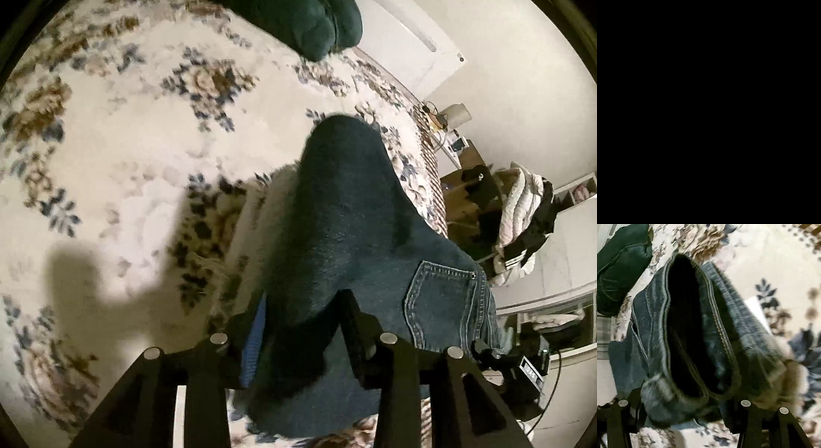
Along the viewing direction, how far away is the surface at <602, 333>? 1.31 meters
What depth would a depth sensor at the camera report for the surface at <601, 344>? 1.25 meters
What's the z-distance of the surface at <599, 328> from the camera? 1.29 meters
